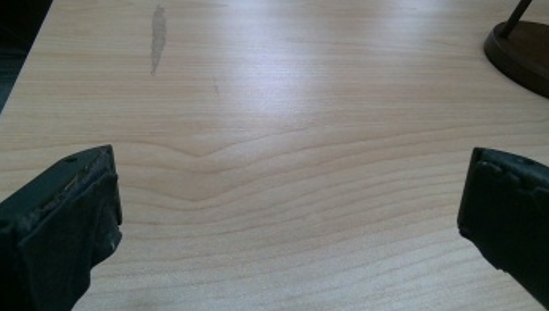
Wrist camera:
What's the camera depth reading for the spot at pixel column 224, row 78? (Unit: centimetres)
20.4
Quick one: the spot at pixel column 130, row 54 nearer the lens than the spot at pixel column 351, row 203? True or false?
false
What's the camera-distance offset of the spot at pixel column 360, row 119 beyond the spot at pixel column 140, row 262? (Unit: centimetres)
7.5
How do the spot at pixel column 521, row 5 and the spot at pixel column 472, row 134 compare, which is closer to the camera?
spot at pixel column 472, row 134
